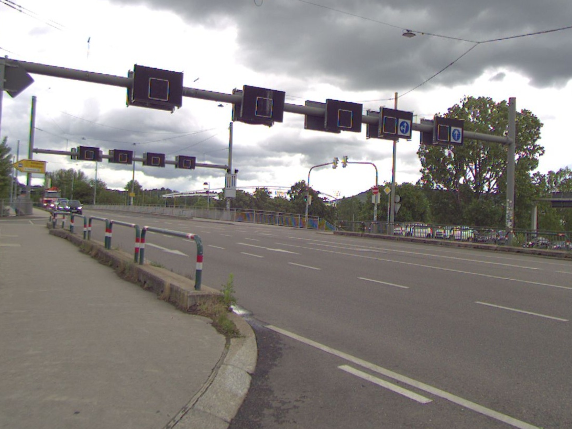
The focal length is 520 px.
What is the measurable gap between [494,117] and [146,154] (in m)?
46.0

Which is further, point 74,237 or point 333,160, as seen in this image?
point 333,160

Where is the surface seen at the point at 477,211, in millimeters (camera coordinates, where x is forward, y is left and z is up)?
(68046, -24895, 450)

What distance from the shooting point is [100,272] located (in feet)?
29.9

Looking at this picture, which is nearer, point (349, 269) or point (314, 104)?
point (349, 269)

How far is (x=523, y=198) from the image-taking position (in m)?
69.3

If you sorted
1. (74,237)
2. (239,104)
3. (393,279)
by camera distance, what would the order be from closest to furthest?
(393,279)
(74,237)
(239,104)

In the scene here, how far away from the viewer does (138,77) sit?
17859 mm

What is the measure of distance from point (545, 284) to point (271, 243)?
9788mm

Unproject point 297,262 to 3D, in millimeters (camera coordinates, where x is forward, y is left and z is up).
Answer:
(12446, -265, -1108)

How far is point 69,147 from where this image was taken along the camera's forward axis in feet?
155

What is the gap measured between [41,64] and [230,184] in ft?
126

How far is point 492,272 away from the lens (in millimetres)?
11833

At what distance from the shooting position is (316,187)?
193 feet

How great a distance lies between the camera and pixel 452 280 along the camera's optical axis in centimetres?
1009

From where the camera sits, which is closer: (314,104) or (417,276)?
(417,276)

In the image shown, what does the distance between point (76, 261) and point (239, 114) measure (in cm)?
1140

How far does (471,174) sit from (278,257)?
6540 centimetres

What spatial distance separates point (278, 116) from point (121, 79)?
6.20 meters

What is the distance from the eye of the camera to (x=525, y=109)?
7252 centimetres

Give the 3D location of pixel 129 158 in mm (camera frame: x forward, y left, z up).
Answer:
(49691, 15289, 5212)

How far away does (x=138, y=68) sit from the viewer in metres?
17.8

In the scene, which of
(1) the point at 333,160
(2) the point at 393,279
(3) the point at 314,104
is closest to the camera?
(2) the point at 393,279
